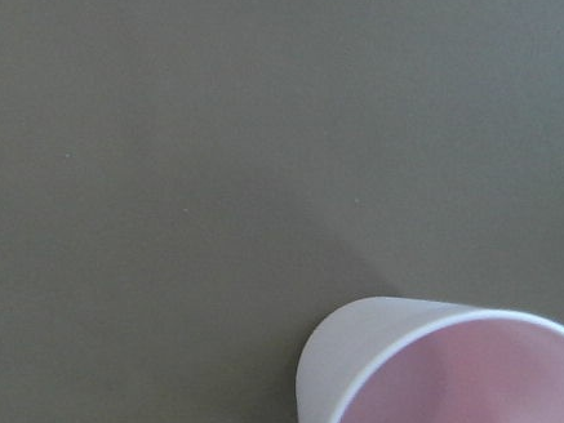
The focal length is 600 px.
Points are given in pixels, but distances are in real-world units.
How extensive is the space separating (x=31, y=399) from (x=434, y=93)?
173mm

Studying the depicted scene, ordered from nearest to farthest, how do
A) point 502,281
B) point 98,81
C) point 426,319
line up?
point 426,319
point 98,81
point 502,281

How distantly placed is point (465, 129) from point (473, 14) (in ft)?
0.14

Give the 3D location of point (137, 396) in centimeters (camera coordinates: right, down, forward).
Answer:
(-4.8, 6.1, 20.1)

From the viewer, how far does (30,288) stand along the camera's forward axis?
0.20 m

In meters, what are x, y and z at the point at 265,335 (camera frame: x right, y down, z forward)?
(-0.006, 0.043, 0.208)

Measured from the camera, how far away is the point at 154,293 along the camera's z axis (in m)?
0.20

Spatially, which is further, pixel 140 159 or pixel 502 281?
pixel 502 281

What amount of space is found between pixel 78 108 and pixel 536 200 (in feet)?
0.55

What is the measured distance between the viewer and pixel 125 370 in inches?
7.89

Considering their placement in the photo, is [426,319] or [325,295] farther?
[325,295]

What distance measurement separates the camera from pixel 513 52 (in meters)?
0.22

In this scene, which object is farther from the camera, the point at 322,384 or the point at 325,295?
the point at 325,295

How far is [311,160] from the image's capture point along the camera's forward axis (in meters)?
0.21

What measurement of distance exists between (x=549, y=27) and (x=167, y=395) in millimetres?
191

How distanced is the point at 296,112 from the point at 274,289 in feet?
0.20

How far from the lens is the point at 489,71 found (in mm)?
221

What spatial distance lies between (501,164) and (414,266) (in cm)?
5.0

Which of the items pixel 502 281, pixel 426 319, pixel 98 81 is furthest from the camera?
pixel 502 281

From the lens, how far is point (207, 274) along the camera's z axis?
20.4 centimetres

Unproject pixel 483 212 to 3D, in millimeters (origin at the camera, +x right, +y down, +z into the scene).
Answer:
(73, 0, 220)

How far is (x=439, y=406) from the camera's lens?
212 mm

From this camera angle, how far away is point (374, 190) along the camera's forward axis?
214mm
